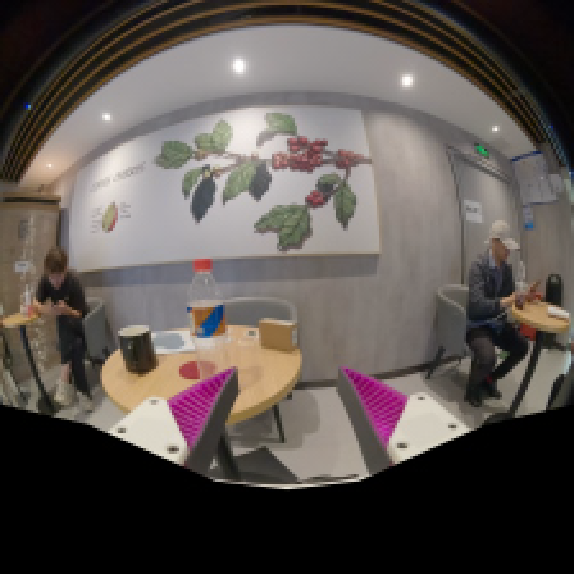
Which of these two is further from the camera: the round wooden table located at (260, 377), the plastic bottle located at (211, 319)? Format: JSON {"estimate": "round wooden table"}
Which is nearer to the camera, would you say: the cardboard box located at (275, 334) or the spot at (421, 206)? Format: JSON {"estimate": "cardboard box located at (275, 334)"}
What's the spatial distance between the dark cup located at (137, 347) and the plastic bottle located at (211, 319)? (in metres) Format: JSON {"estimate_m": 0.26}
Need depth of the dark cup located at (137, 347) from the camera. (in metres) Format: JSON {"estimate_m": 0.41}
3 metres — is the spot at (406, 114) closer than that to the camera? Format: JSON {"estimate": true}
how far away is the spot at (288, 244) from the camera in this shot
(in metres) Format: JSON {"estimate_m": 1.50}
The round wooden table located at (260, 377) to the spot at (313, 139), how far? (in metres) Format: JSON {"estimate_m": 1.60}
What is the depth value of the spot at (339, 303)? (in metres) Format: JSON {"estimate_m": 1.60}
